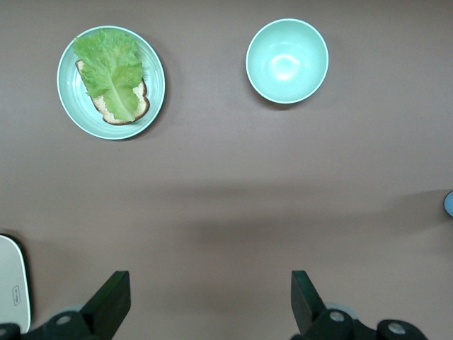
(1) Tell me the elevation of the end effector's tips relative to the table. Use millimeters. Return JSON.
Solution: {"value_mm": 377}
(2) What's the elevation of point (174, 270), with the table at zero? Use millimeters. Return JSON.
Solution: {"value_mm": 0}
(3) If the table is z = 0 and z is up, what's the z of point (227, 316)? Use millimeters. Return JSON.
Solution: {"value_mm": 0}
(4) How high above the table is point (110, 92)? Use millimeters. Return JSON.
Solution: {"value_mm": 35}
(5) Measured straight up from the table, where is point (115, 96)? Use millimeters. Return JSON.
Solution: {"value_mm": 38}
